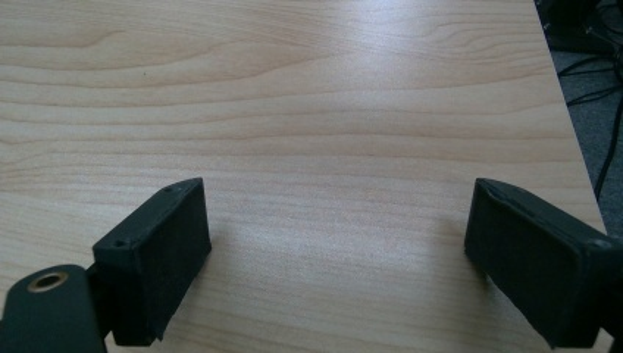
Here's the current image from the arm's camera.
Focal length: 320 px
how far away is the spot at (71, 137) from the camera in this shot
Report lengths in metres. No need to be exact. 0.12 m
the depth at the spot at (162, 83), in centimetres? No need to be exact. 14 cm
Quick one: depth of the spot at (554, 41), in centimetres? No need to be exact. 110 cm
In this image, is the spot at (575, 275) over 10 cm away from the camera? nope
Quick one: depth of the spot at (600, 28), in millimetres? 1122 mm
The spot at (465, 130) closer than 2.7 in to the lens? nope
